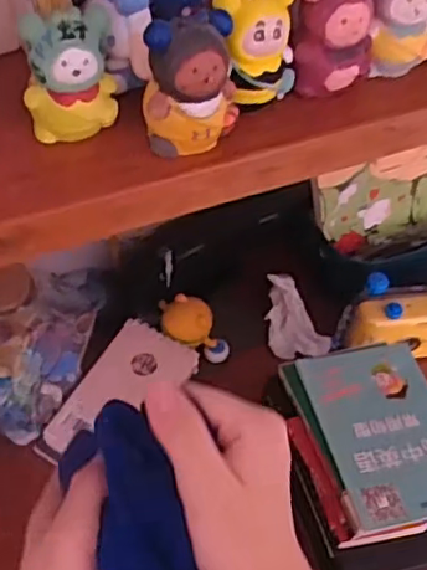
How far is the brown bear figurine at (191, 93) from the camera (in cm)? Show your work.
Endpoints: (190, 13), (190, 155)
Real size ≈ 6.0 cm
Size in the image = 155 - 13 = 142 px
Focal length ≈ 740 px
Distance from the camera = focal length * real size / size in the image = 740 * 6.0 / 142 = 31.3 cm
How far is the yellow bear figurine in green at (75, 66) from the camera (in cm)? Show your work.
Endpoints: (71, 7), (70, 142)
Real size ≈ 5.7 cm
Size in the image = sqrt((71 - 70)^2 + (142 - 7)^2) = 135 px
Distance from the camera = focal length * real size / size in the image = 740 * 5.7 / 135 = 31.2 cm
